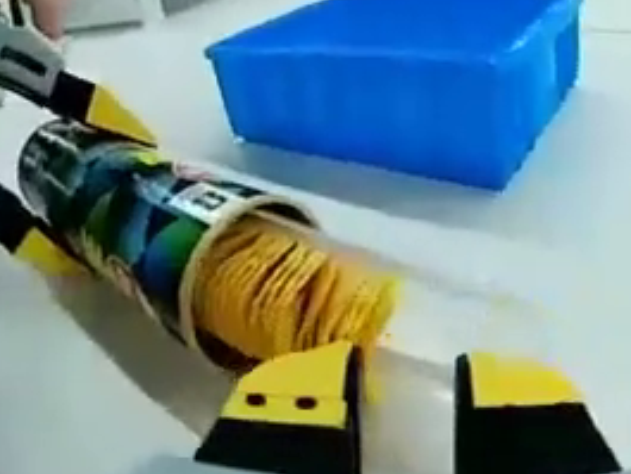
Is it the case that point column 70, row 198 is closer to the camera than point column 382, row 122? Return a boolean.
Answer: true
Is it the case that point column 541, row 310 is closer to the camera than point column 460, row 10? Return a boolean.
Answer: true
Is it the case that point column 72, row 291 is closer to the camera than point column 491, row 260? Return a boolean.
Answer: false
